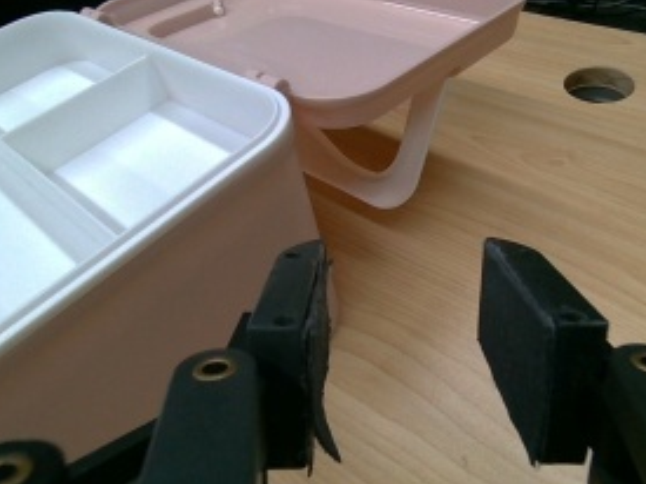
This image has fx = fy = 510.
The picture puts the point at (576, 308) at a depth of 71 mm.
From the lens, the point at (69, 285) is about 149 mm away.
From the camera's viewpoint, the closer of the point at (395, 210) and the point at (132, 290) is the point at (132, 290).
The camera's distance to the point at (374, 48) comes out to 293 mm.
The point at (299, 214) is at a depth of 209 mm.
